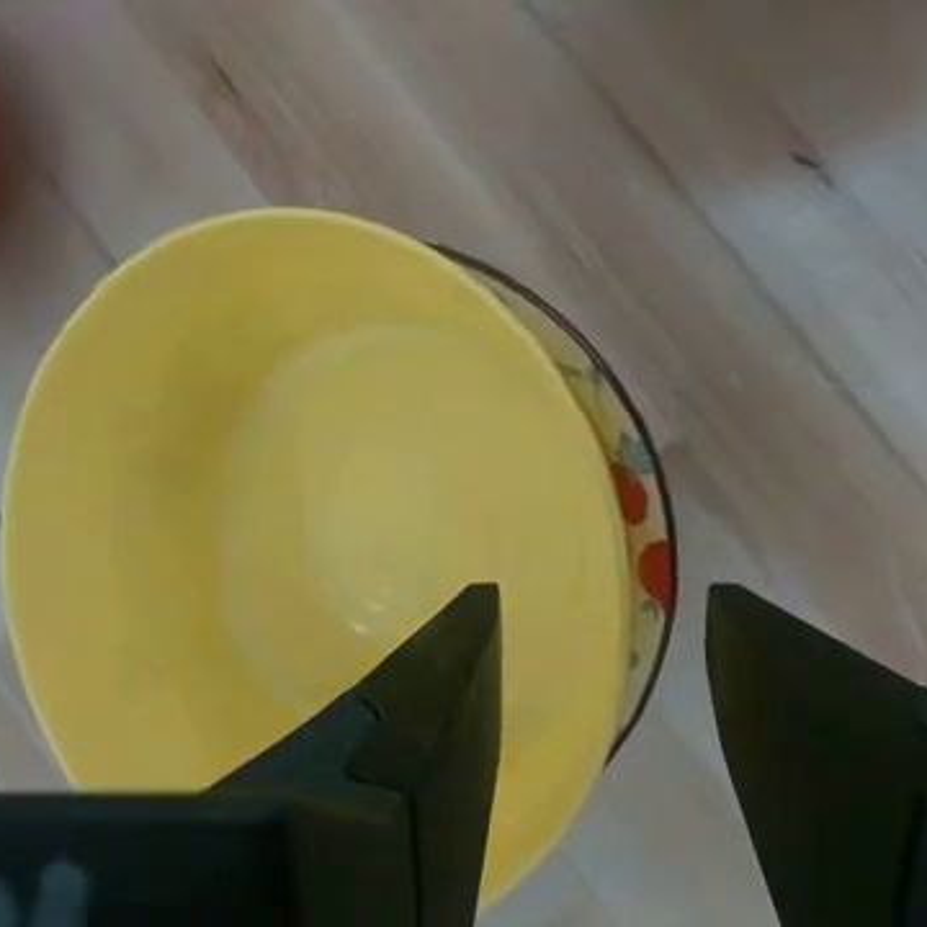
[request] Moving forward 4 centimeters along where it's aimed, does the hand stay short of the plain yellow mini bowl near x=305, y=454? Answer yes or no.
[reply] yes
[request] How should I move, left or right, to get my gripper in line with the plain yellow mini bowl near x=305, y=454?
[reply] I'd say left.
